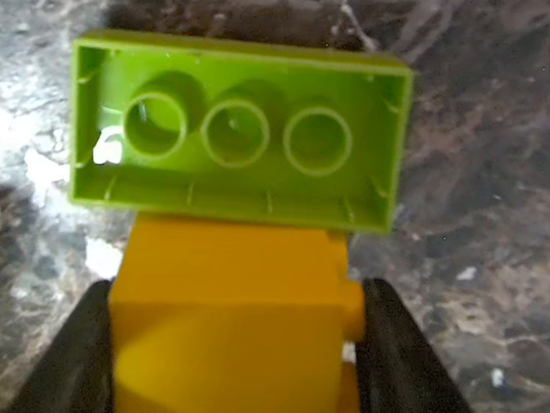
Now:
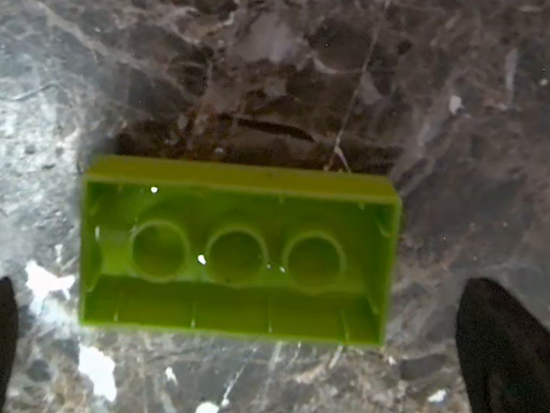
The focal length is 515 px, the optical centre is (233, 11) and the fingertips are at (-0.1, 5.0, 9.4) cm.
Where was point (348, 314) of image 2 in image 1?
[351, 199]
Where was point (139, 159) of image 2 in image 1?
[134, 31]
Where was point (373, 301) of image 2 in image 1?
[379, 183]
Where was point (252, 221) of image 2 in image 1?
[251, 94]
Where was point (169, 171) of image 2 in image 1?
[164, 40]
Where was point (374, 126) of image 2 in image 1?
out of view
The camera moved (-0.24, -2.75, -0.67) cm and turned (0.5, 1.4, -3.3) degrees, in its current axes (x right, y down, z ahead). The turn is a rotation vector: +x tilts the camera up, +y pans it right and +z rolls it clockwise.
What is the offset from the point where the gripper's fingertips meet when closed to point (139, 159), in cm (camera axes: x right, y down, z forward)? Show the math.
In image 1: (134, 31)
Lens distortion: small
Without the rotation = (134, 31) rotated by (-0.5, -1.4, 3.3) degrees = (120, 29)
Shift in y = 29 − 159 = -130 px
Pixels from centre = 29 − 11 = 18 px
Depth = (focal length × move down − pixels from centre × move ahead) ÷ shift = (515 × (-2.75) − 18 × (-0.67)) ÷ (-130) = (-1416.25 − (-12.06)) ÷ (-130) = -1404.19 ÷ (-130) = 10.8 cm
Right of the camera ≈ -2.0 cm
Down from the camera ≈ 2.9 cm
Offset = (right, down, depth) − fingertips = (-2.0, 2.9, 10.8) − (-0.1, 5.0, 9.4) = (-1.9, -2.1, 1.4) cm
Would closing now pinch that exact spot? no
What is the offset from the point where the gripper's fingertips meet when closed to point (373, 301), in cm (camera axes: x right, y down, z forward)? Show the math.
In image 1: (379, 183)
Lens distortion: small, but non-square pixels can throw off triangulation
Depth ≈ 10.8 cm
Right of the camera ≈ 2.9 cm
Down from the camera ≈ 5.7 cm
Offset = (right, down, depth) − fingertips = (2.9, 5.7, 10.8) − (-0.1, 5.0, 9.4) = (3.0, 0.7, 1.4) cm
Would closing now pinch that exact spot? maybe
